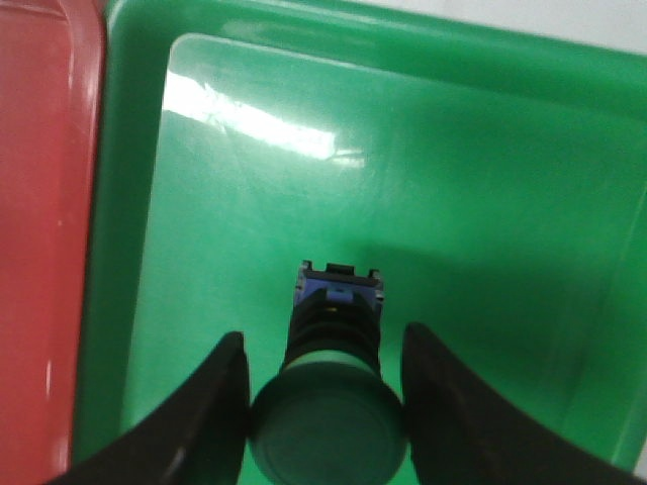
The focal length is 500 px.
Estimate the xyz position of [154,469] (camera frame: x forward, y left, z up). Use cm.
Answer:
(6.4, 2.1, -3.0)

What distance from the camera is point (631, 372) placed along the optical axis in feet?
0.695

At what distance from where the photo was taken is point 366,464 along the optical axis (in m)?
0.116

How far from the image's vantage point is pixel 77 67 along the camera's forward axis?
0.202 m

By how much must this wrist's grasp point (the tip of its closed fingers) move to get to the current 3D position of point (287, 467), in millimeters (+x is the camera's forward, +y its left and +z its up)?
(1, 11, -23)

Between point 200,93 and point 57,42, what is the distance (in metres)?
0.073

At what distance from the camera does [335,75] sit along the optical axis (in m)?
0.216

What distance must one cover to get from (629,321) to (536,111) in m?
0.098

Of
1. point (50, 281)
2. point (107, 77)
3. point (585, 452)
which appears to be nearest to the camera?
point (585, 452)

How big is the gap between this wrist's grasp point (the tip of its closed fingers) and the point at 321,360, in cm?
0.4

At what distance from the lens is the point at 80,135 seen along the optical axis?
210 mm

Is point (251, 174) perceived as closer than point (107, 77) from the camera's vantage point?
No

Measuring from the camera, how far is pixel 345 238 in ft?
0.750

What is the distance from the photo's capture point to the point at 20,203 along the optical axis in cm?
24.3

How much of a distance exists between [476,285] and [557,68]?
95 mm

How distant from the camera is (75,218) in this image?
22.0 cm

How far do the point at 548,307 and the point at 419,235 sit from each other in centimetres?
6.6

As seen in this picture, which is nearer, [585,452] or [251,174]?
[585,452]

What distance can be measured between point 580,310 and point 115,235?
0.697 feet

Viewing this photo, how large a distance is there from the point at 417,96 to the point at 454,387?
15.5 centimetres

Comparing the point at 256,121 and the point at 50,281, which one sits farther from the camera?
the point at 50,281

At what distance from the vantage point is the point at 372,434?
113 mm

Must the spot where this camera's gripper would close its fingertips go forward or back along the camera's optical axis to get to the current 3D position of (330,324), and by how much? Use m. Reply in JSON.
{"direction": "forward", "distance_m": 0.020}

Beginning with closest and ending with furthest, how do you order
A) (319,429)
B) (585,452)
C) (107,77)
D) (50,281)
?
1. (585,452)
2. (319,429)
3. (107,77)
4. (50,281)

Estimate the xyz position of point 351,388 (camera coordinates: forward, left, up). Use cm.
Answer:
(11.2, -0.7, -3.5)

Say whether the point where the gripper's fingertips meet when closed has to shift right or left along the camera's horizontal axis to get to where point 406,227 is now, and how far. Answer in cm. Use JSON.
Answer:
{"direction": "right", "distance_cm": 3.6}

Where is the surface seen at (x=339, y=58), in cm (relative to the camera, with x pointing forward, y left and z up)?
(21.2, -0.8, 7.3)
